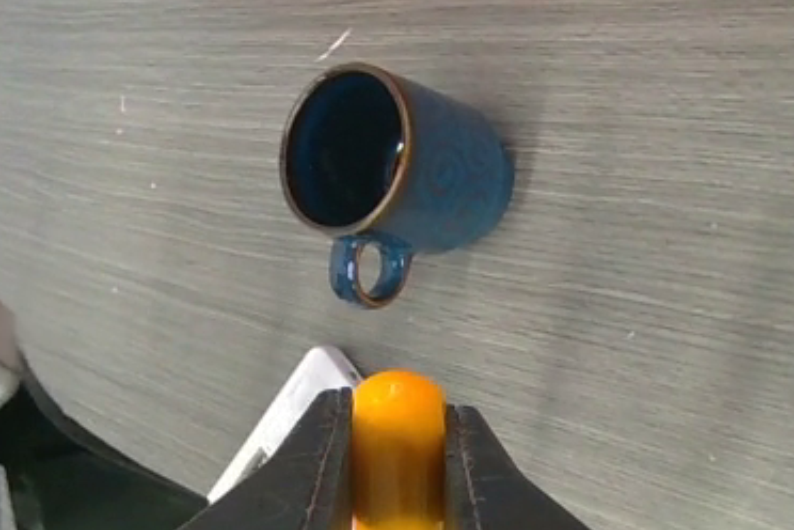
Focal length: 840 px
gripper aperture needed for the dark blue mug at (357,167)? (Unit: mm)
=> 78 millimetres
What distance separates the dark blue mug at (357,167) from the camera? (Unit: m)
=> 0.343 metres
